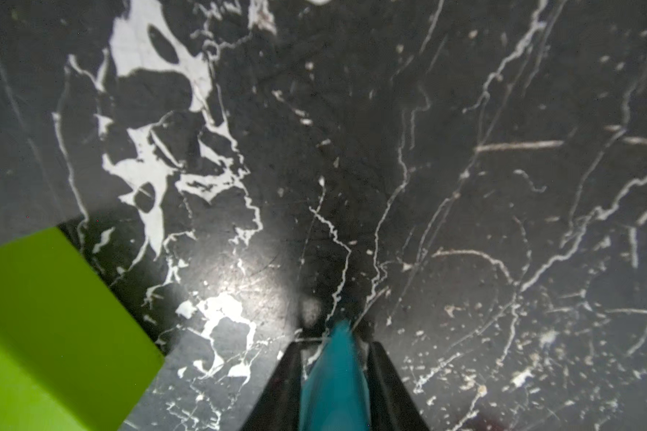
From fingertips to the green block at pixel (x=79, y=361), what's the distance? Approx. 0.081 m
